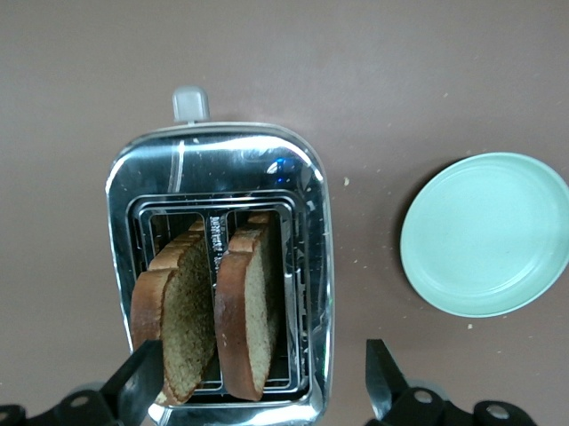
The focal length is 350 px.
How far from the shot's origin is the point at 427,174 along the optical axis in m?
0.402

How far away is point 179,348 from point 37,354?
37.3 centimetres

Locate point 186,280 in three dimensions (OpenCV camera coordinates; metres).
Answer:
(-0.072, 0.046, 0.244)

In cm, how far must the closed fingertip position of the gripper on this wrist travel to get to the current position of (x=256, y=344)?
5.9

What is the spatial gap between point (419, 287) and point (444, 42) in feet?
0.918

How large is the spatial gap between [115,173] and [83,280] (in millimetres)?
284

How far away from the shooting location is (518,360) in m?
0.459

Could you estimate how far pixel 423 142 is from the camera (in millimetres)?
394

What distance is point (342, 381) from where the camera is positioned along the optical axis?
470mm

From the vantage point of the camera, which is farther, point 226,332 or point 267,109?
point 267,109

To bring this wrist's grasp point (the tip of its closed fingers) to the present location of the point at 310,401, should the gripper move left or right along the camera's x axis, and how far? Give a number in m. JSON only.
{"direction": "right", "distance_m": 0.028}

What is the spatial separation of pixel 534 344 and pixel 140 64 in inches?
23.69

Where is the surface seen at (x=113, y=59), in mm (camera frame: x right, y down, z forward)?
(-193, -174, 378)

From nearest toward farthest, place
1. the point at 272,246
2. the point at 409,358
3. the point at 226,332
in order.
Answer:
the point at 226,332 < the point at 272,246 < the point at 409,358

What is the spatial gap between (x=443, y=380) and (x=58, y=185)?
557 mm

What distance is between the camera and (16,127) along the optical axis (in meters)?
0.397

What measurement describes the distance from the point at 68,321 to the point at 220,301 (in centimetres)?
36.8

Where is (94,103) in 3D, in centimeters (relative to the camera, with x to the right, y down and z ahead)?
(-21.9, -13.0, 38.9)

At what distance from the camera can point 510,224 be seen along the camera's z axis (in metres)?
0.407

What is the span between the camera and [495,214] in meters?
0.405

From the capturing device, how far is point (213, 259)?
0.236 meters

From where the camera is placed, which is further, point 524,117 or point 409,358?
point 409,358

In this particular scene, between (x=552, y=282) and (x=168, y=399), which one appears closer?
(x=168, y=399)

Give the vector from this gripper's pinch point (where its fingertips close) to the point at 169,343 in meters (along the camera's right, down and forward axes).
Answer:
(-0.064, 0.018, 0.051)

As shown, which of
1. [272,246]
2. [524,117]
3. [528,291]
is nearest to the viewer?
[272,246]

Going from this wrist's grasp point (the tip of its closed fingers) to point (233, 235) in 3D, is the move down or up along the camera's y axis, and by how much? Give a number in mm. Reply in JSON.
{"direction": "up", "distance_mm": 49}

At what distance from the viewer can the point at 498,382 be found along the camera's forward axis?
0.467 meters
